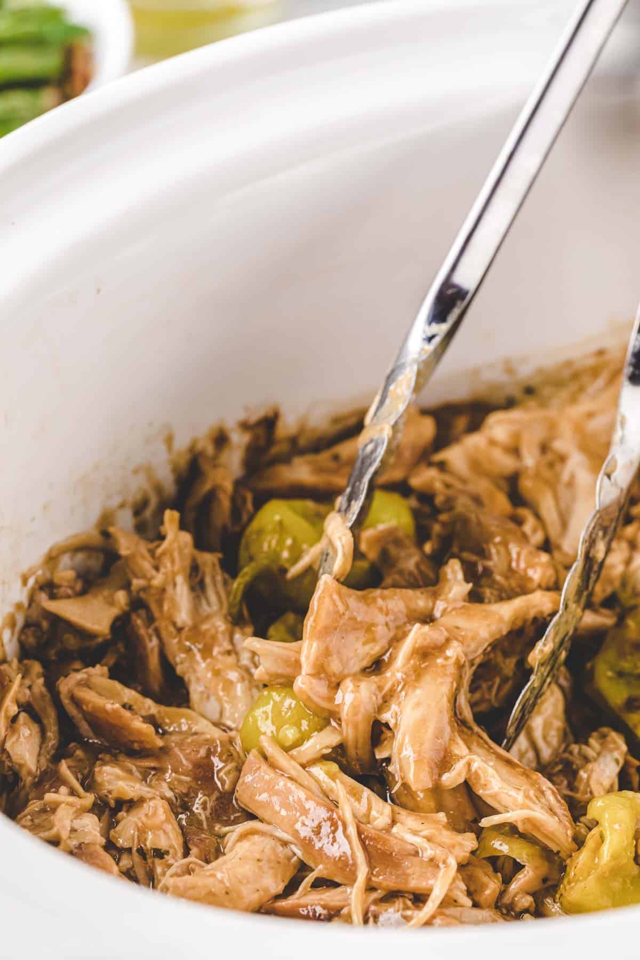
- the pepperoncini pepper @ (293, 542) camera distance: 391 millimeters
- the spot at pixel (98, 608) depth value: 369 millimeters
- the spot at pixel (464, 660) distance to camera: 344 millimeters
- the pepperoncini pepper @ (293, 542)–the spot at pixel (272, 524) distance: 8 millimeters
- range the spot at pixel (464, 660) to the spot at pixel (117, 607): 89 millimeters
- the spot at pixel (117, 607) observed depth: 372 millimeters
